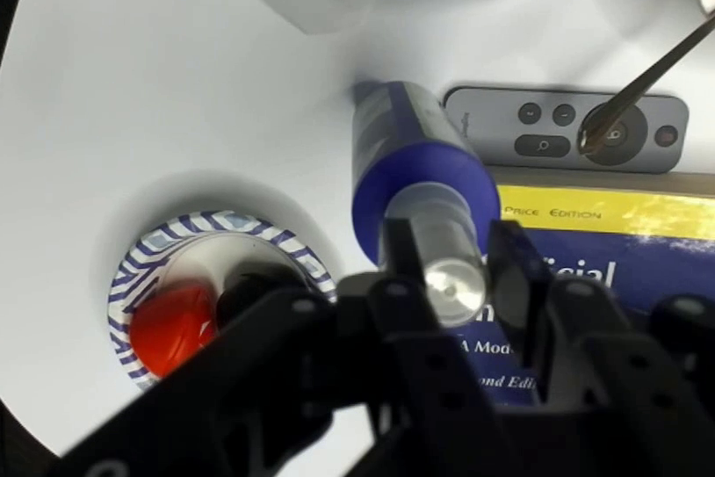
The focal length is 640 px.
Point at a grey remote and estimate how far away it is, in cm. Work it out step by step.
Location: (520, 124)
Endpoints: (563, 167), (567, 91)
Apparent size = √((567 − 563)² + (167 − 91)²) = 76 px
True size ≈ 4.5 cm
Depth = focal length × true size ÷ apparent size = 640 × 4.5 ÷ 76 = 37.9 cm
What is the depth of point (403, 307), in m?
0.121
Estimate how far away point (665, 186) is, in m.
0.358
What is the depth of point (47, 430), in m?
0.482
